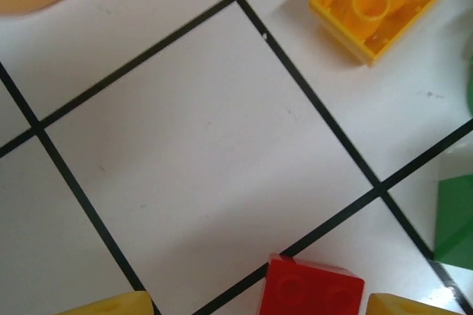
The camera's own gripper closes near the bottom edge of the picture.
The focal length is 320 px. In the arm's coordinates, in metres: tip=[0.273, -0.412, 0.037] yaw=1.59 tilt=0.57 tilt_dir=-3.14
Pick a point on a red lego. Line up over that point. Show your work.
Red lego: at (312, 301)
Where the gripper would land: (258, 301)
Offset right in the image ≈ 0.017 m
Offset up in the image ≈ 0.000 m
Image right, in the arm's axes = (cos(yaw), sin(yaw)) = (cos(1.59), sin(1.59)) = (-0.019, 1.000)
Image up, in the arm's axes = (-sin(yaw), cos(yaw)) = (-1.000, -0.019)
Move = offset right * image right + offset up * image up = 0.017 * (-0.019, 1.000) + 0.000 * (-1.000, -0.019) = (0.000, 0.017) m
Goal = tip + move = (0.273, -0.412) + (0.000, 0.017) = (0.273, -0.395) m
Length of the move = sqrt(0.000^2 + 0.017^2) = 0.017 m
Lined up to begin with (within 0.02 m)? 0.017 < 0.02, so yes
